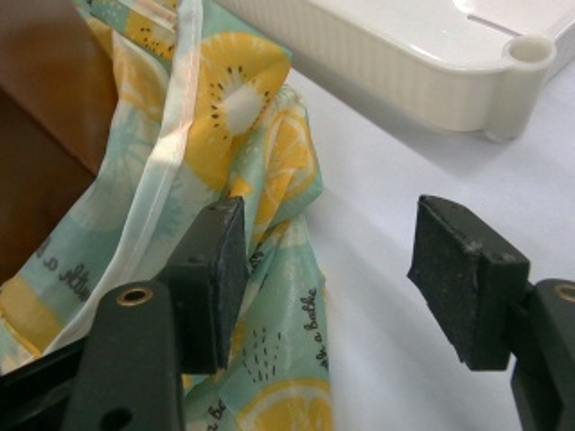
Depth estimate for the spot at pixel (347,279), please. Tell me briefly.
Estimated at 0.145 m.

delta depth the spot at pixel (378,211) vs the spot at pixel (568,306)? Answer in a sentence.
The spot at pixel (378,211) sits 0.094 m further back.

What distance separates the cloth near (261,162) from the camera? Tell me briefly.
Maybe 0.122 m.

depth from camera for the spot at pixel (421,349)
Answer in a sentence.
Its depth is about 0.125 m.

Camera distance of the spot at pixel (399,300)? Tell me briefly.
Maybe 0.135 m.

Which of these is closer to the viewer: the spot at pixel (162,216) or the spot at pixel (304,193)? Answer in a sentence.
Pretty sure it's the spot at pixel (162,216).

Kindly provide the distance between the cloth near (261,162) and the spot at pixel (378,211). Answer in a sentence.
The distance is about 0.058 m.

What is the true 3D distance from the spot at pixel (304,193) to the spot at pixel (347,279)? Answer in a sentence.
My estimate is 0.036 m.

